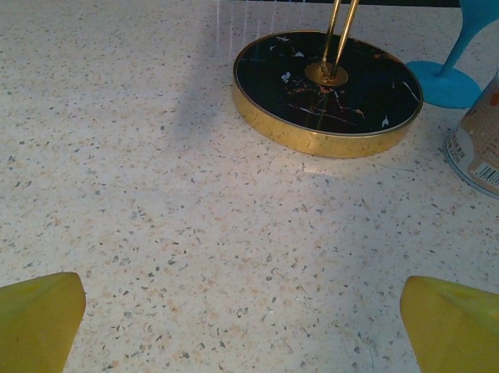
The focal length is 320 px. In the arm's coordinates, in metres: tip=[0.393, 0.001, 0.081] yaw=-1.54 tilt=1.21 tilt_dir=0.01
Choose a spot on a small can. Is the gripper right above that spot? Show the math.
Small can: at (474, 144)
Spot straight below the gripper: (231, 354)
Gap right in the image ≈ 0.157 m
Gap up in the image ≈ 0.120 m
Image right, in the arm's axes = (cos(yaw), sin(yaw)) = (cos(-1.54), sin(-1.54)) = (0.031, -1.000)
Image up, in the arm's axes = (-sin(yaw), cos(yaw)) = (1.000, 0.031)
Move = gap right × image right + gap up × image up = 0.157 × (0.031, -1.000) + 0.120 × (1.000, 0.031) = (0.125, -0.153) m
Target = tip + move = (0.393, 0.001) + (0.125, -0.153) = (0.518, -0.152) m
Length of the move = √(0.125² + (-0.153)²) = 0.198 m
Lined up (within 0.02 m)? 0.198 ≥ 0.02, so no
